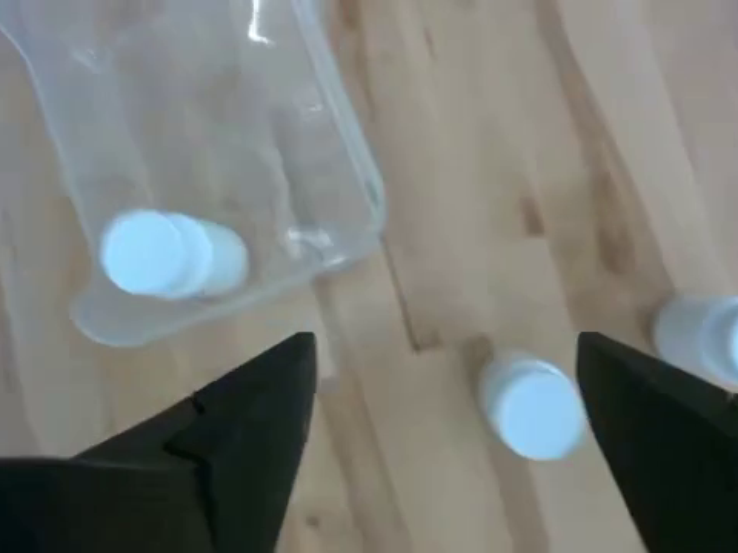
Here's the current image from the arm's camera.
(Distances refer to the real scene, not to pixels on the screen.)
**how far away is pixel column 292, row 261 from pixel column 111, row 349**
114 mm.

**Which of pixel column 518, row 432 and pixel column 239, row 234 is the camera farther from?**
Pixel column 239, row 234.

**How far back from the lens is pixel column 212, row 92?**
292 mm.

**Depth reading at pixel column 86, row 423?**
292 mm.

**How much distance separates the camera from pixel column 111, row 349?**
292 mm.

**What's the camera depth reading for pixel column 212, row 40?**
293 mm.

